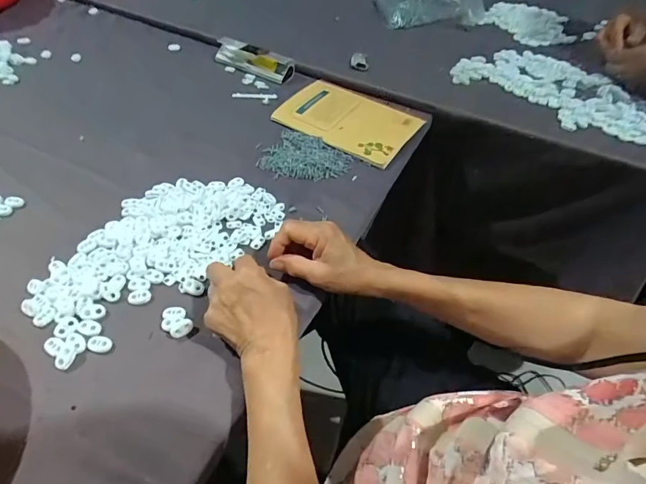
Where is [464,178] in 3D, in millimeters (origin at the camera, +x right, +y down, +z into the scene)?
(229, -103, 668)

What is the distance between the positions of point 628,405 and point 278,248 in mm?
310

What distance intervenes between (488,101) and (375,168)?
0.282 m

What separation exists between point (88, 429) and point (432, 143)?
0.563 meters

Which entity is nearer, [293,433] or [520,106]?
[293,433]

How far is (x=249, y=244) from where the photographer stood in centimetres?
48.3

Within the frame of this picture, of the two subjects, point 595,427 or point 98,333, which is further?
point 98,333

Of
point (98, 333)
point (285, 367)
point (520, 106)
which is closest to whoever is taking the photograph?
point (285, 367)

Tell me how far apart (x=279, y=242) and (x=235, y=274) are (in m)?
0.071

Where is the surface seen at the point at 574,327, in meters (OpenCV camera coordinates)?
(0.235, 0.080, 0.388)

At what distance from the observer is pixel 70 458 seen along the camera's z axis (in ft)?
1.066

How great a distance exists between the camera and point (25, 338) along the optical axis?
386 mm

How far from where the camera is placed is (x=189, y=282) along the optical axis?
0.432m

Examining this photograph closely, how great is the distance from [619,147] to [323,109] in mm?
454

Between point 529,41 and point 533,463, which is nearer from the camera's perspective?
point 533,463

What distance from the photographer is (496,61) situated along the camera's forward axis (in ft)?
2.610

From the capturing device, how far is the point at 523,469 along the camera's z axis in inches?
8.73

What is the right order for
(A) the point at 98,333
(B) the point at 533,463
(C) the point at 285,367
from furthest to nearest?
(A) the point at 98,333, (C) the point at 285,367, (B) the point at 533,463

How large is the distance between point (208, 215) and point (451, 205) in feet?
1.426

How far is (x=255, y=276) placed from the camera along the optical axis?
377mm

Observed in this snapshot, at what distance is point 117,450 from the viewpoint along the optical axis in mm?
334

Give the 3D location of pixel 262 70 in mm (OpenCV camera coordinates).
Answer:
(-114, -321, 763)

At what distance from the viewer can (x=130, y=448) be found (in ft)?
1.103
